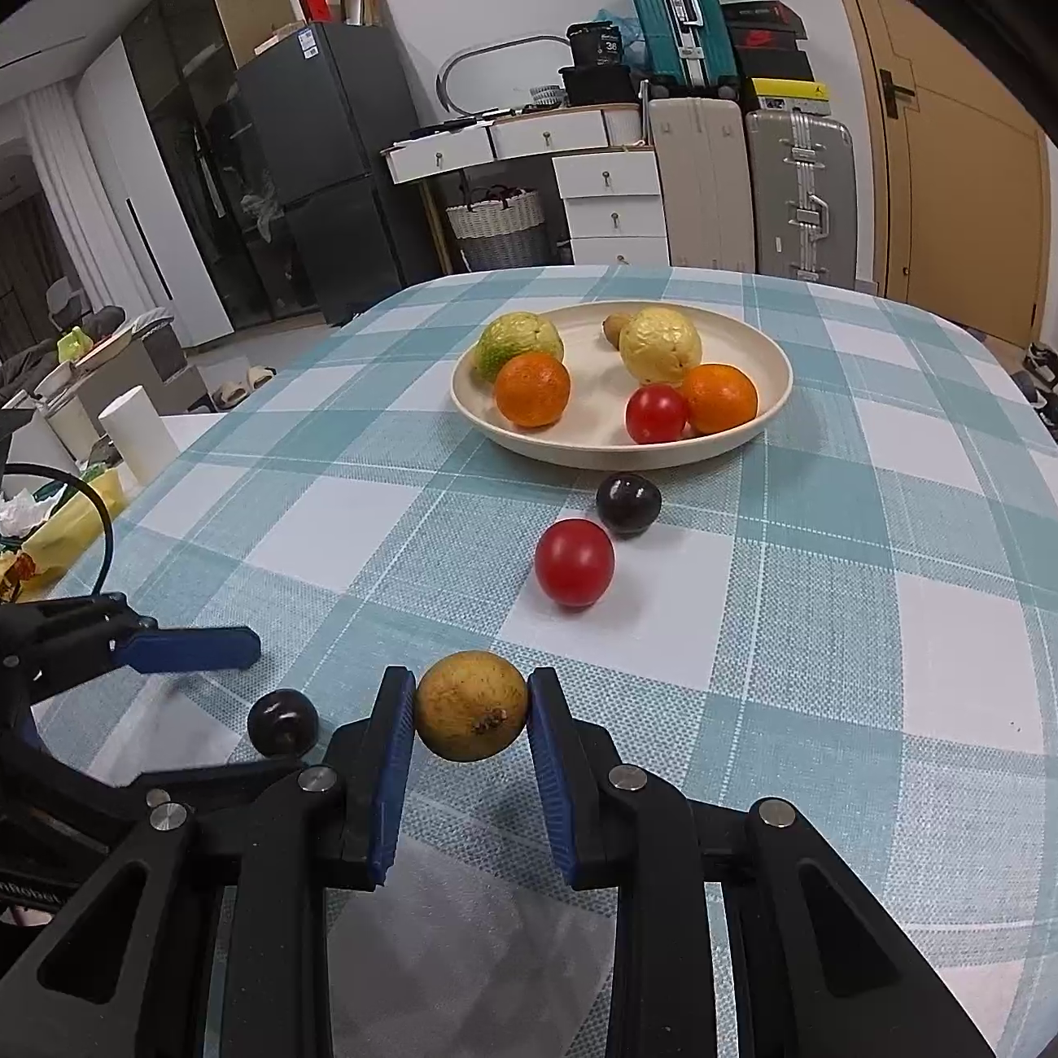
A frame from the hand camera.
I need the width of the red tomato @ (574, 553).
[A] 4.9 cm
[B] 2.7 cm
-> [B]
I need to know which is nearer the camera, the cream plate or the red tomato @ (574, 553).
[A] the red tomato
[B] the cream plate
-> [A]
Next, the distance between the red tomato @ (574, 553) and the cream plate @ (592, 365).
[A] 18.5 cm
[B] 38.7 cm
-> [A]
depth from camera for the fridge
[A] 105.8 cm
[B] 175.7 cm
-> [B]
